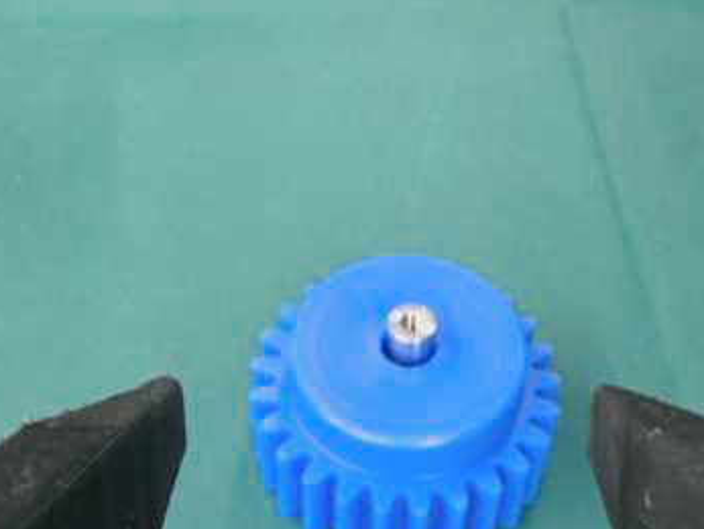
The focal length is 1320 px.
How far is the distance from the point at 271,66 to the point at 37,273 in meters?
0.113

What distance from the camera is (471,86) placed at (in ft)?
1.473

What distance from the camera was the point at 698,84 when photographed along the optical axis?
452mm

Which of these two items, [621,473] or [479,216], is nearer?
[621,473]

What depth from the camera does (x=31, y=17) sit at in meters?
0.465

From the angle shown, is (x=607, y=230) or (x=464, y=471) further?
(x=607, y=230)

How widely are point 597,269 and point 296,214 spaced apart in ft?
0.306

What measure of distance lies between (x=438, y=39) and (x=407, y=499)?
20.2 centimetres

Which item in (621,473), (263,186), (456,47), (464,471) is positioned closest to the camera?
(621,473)

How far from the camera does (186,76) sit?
17.64 inches

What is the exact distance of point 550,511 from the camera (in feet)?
1.127

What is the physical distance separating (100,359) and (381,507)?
0.341ft

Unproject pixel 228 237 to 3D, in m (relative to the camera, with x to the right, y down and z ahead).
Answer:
(-0.037, -0.008, 0.403)

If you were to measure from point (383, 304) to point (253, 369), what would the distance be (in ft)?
0.121

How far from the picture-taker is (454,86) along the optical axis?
17.66 inches

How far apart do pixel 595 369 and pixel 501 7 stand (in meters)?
0.158

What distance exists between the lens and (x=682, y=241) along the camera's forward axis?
16.00 inches

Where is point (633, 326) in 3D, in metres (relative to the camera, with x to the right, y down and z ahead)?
(0.082, 0.018, 0.385)

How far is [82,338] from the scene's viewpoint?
0.376m

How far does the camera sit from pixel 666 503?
13.0 cm

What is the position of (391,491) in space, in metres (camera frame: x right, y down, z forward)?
(0.009, 0.054, 0.312)

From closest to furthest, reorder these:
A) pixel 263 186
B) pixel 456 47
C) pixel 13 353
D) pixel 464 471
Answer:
1. pixel 464 471
2. pixel 13 353
3. pixel 263 186
4. pixel 456 47

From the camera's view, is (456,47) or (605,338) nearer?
(605,338)
